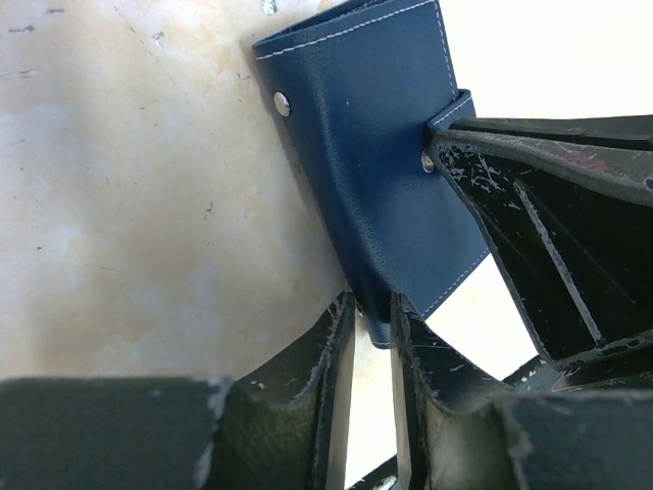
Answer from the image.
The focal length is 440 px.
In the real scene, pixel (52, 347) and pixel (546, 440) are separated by 10.1 centimetres, point to point.
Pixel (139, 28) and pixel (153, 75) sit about 1.0 centimetres from each other.
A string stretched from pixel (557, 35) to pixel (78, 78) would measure 25.6 centimetres.
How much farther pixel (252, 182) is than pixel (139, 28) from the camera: 2.2 centimetres.
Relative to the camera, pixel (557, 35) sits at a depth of 24.6 centimetres.
